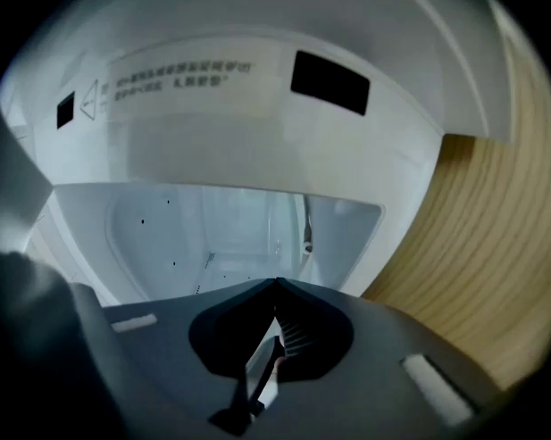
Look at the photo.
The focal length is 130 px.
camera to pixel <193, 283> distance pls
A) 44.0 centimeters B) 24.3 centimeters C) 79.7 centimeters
B) 24.3 centimeters
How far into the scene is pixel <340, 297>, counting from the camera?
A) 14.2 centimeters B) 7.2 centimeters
B) 7.2 centimeters
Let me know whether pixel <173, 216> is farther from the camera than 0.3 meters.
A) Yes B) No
B) No
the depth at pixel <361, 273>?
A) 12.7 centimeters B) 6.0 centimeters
B) 6.0 centimeters
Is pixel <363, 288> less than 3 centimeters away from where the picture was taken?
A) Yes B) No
B) No
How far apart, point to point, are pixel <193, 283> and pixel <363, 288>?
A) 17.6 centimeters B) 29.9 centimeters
B) 29.9 centimeters
